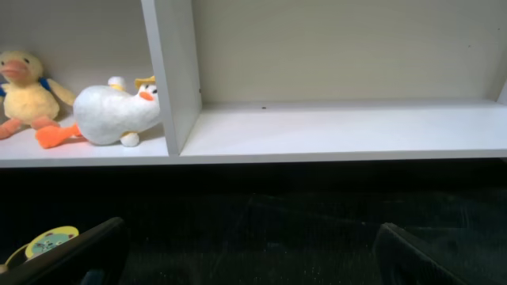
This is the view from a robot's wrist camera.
Horizontal alignment with the yellow plush duck seen at (x=30, y=104) requires moving which way, left or right? -> left
Tell me the along-axis distance from the gripper's tips to the white plush duck seen at (x=115, y=115). -> 22.3 cm
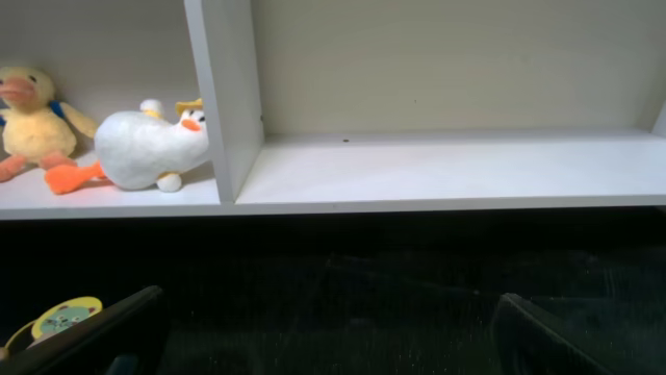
Horizontal alignment with the yellow plush duck seen at (x=37, y=135) requires moving which way, left or right? -> left
Tell me the along-axis distance from the gripper's tips to the white plush duck seen at (x=149, y=150). -> 22.2 cm
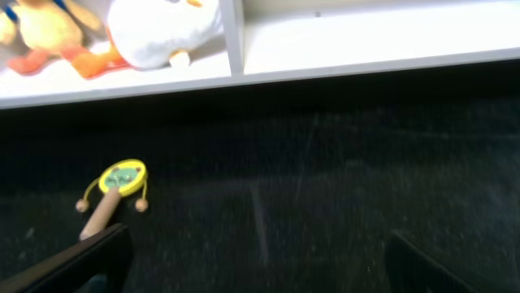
Horizontal alignment with the white duck seen at (x=159, y=28) requires moving which way, left or right? -> left
Tell me the along-axis distance from the gripper's tips to the white duck seen at (x=159, y=28). -> 22.1 cm
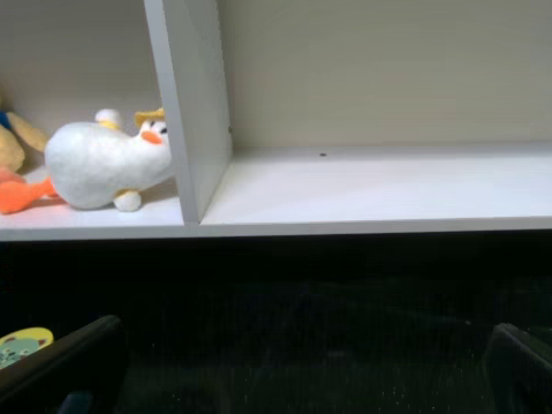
Horizontal alignment with the white duck seen at (x=105, y=164) requires moving which way, left or right? -> left
Tell me the along-axis distance from the gripper's tips to the white duck seen at (x=105, y=164). -> 22.2 cm
